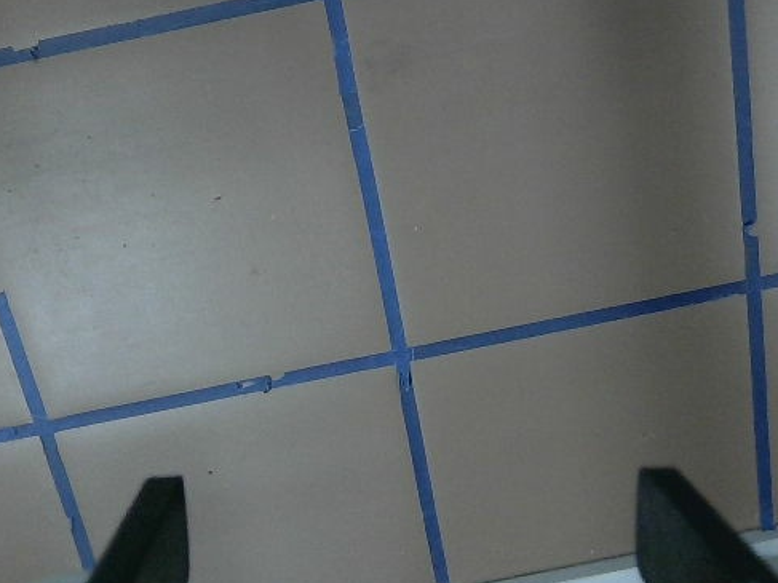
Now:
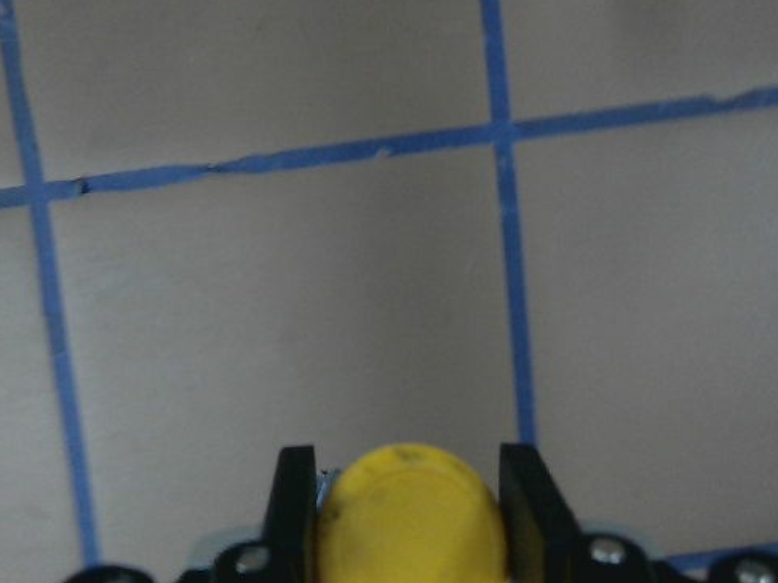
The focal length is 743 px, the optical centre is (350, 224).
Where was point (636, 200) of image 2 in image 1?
out of view
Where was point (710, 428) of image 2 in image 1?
out of view
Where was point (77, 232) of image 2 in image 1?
[365, 20]
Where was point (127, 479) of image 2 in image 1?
[408, 235]
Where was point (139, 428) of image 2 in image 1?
[419, 190]
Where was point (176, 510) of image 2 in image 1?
[449, 257]
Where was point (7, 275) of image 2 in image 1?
[305, 64]
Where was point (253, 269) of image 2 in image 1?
[515, 43]
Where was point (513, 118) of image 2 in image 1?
out of view
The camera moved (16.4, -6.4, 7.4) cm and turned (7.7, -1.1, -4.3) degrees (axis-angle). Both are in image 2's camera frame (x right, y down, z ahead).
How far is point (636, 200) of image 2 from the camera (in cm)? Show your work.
In image 1: out of view, so can't triangulate
Estimated depth ≈ 37.8 cm
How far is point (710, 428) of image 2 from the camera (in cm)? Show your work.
In image 1: out of view, so can't triangulate
Estimated depth ≈ 39.7 cm
